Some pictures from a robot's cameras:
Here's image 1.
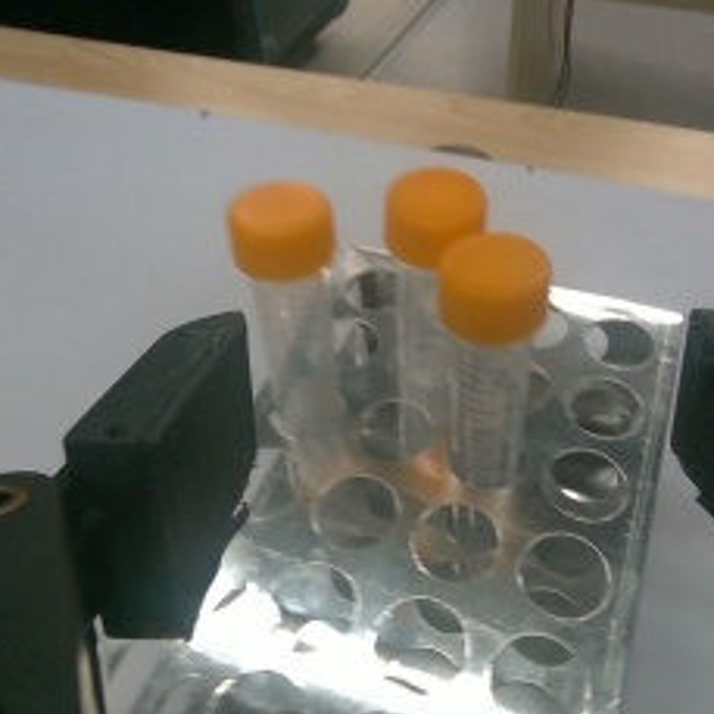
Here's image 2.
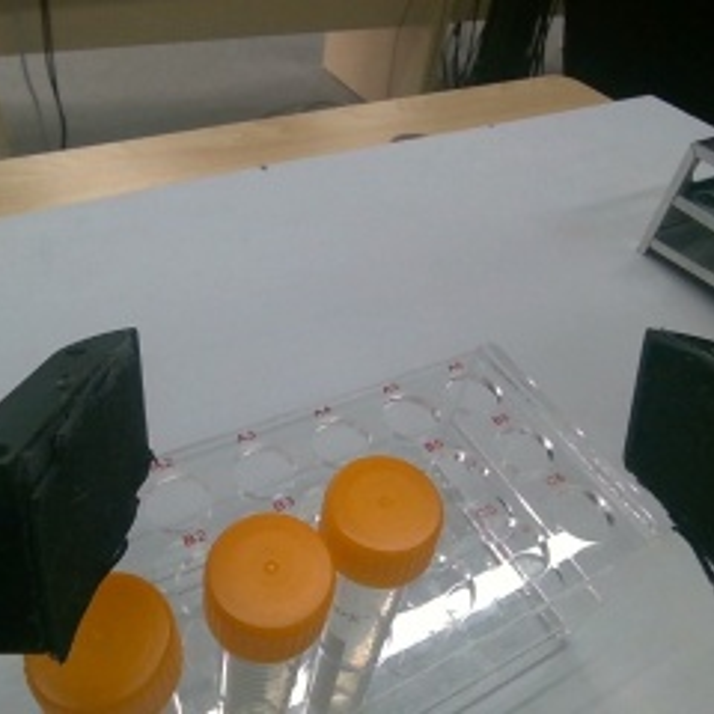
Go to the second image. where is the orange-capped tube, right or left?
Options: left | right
left
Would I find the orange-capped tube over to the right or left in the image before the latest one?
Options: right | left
right
